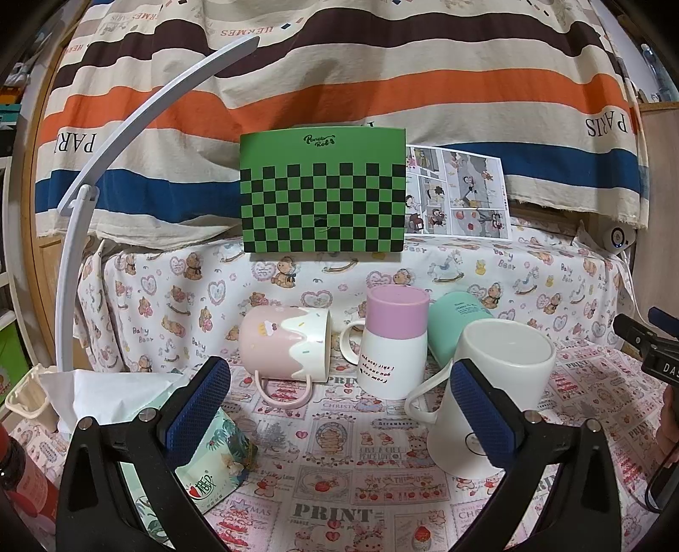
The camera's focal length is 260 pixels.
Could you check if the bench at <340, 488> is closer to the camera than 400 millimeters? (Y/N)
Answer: Y.
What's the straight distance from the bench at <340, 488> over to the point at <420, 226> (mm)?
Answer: 349 millimeters.
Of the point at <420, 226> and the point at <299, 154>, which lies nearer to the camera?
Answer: The point at <299, 154>.
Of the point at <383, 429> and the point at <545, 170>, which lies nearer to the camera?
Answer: The point at <383, 429>.
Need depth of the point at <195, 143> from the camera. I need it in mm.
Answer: 279 millimeters.
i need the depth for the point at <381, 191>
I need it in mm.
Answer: 250 millimeters.
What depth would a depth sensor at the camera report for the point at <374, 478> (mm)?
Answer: 158 millimeters.
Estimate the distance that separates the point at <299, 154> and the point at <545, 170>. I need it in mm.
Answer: 406 millimeters.
